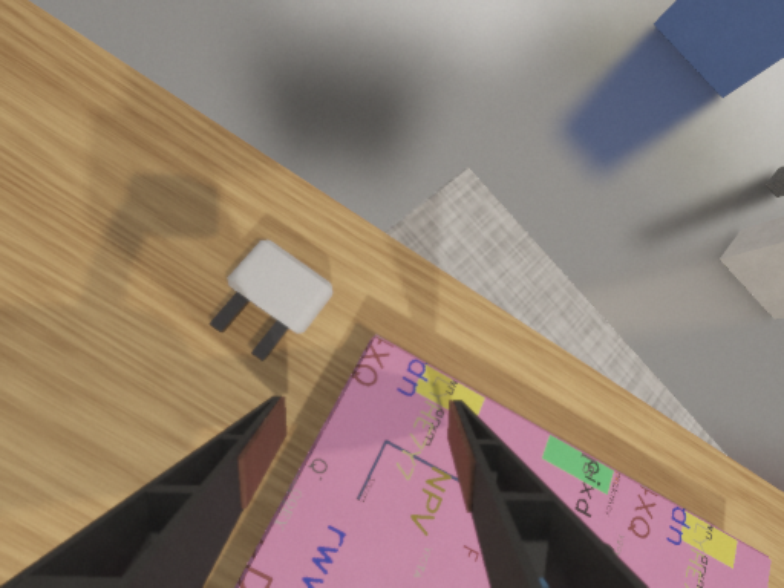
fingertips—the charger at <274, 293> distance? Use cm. About 6.6 centimetres
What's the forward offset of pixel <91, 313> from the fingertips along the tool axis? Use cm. About 1.5 centimetres
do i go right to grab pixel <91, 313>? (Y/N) N
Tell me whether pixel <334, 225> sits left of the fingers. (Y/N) Y
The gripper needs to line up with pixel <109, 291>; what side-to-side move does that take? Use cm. Left 11.7 centimetres
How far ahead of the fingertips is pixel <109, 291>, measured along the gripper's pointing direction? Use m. About 0.020 metres
